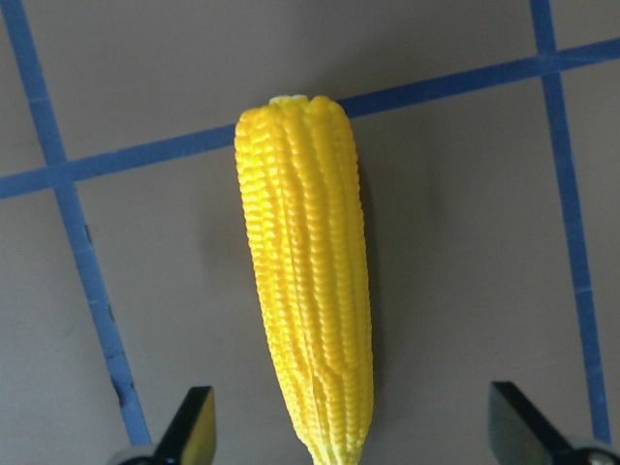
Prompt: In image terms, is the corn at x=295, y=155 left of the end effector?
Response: Yes.

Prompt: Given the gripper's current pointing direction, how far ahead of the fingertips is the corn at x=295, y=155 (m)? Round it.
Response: 0.03

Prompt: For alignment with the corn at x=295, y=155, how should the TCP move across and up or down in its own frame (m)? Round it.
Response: left 0.02 and up 0.09

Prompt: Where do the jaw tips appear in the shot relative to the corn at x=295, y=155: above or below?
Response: Below.

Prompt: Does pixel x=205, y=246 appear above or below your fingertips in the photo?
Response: Above.

